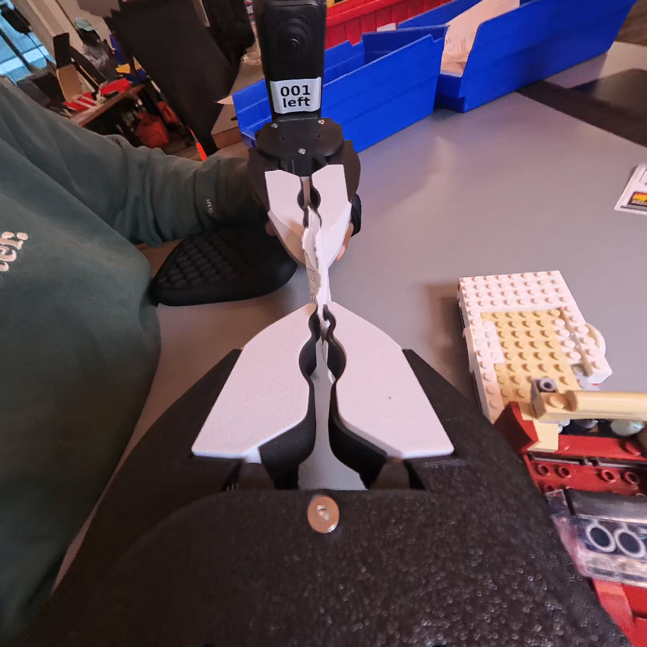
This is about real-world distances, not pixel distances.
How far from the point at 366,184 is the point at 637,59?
454 millimetres

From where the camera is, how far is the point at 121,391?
0.225m

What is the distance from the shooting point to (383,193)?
13.87 inches

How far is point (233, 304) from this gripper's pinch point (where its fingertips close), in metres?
0.179

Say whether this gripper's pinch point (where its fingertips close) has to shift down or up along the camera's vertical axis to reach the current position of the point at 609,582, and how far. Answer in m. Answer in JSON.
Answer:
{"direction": "down", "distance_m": 0.097}

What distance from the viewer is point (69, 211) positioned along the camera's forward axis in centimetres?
26.0

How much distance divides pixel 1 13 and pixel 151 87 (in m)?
2.867

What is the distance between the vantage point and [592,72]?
0.412 m

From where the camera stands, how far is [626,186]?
0.840 ft

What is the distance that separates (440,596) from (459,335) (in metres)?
0.190

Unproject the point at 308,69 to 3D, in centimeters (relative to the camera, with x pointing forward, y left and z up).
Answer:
(19.8, 1.1, 18.5)

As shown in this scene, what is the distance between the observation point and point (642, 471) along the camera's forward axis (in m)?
0.116

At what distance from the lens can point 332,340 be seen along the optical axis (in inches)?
4.02

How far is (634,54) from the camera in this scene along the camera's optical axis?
16.32 inches

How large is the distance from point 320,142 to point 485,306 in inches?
7.19

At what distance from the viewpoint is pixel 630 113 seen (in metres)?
0.326

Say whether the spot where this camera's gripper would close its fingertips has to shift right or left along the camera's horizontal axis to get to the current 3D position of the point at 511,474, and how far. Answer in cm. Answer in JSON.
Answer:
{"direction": "right", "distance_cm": 4.1}

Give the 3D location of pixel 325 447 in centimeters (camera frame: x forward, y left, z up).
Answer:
(18.2, -0.1, -8.3)

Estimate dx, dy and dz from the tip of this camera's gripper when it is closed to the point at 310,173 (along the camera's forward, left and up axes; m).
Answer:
(0.088, 0.011, 0.120)

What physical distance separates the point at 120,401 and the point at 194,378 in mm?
56

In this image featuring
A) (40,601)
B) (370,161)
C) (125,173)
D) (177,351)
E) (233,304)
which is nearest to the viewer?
(40,601)

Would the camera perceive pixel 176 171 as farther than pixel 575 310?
Yes

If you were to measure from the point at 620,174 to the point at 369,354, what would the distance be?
0.365 m

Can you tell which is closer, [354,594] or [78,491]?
[354,594]

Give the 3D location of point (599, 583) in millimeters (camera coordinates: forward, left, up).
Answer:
(93, -94, -89)

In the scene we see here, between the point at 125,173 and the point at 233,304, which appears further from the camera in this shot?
the point at 125,173

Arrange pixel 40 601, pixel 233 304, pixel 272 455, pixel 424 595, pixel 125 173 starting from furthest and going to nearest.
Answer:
pixel 125 173 > pixel 233 304 > pixel 40 601 > pixel 272 455 > pixel 424 595
